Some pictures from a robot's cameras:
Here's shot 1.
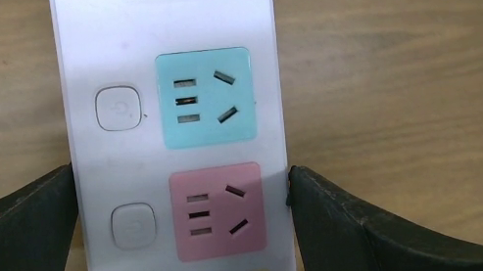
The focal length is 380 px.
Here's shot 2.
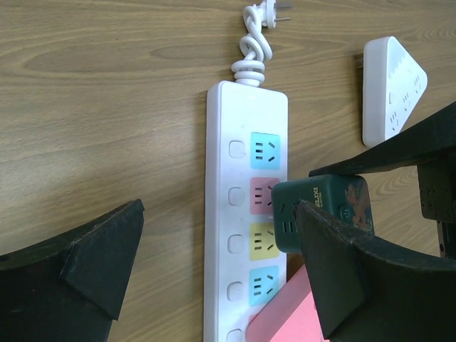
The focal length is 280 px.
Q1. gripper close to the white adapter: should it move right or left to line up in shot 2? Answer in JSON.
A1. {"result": "right"}

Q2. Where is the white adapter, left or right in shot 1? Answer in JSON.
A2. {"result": "left"}

